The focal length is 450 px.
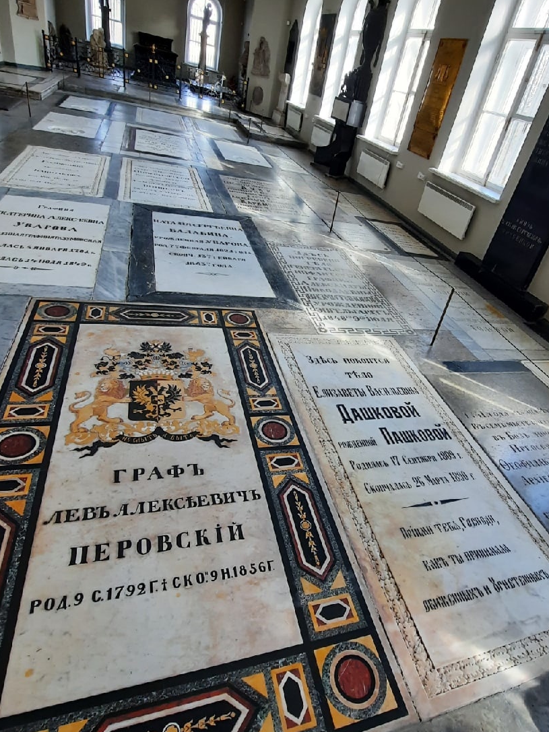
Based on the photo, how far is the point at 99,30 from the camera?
14.3 m

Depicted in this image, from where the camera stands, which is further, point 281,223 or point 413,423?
point 281,223

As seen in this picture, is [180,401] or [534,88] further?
[534,88]

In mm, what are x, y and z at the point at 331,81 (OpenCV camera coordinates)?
(1244, -6100, 9589)

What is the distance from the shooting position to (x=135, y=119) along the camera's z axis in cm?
883

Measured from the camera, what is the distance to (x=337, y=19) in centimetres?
907

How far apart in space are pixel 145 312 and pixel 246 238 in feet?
6.19

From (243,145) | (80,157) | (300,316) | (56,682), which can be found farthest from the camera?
(243,145)

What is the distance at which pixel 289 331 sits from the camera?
3156mm

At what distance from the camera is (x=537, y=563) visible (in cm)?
189

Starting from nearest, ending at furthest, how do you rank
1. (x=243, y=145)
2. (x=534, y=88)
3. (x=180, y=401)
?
(x=180, y=401) → (x=534, y=88) → (x=243, y=145)

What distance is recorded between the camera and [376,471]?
86.0 inches

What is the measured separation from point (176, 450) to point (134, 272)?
6.10ft

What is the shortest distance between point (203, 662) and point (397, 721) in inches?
24.1

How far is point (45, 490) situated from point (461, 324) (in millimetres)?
3346

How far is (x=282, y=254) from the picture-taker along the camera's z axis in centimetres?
443

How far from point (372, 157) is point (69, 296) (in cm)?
608

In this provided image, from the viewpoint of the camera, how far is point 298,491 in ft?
6.52

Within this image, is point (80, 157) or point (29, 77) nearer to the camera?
point (80, 157)

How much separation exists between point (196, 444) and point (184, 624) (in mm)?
793

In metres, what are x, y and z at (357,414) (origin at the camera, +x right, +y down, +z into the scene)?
(0.47, 0.27, 2.52)

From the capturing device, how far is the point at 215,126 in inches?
410

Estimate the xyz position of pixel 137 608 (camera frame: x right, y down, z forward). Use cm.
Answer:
(-43, 77, 150)
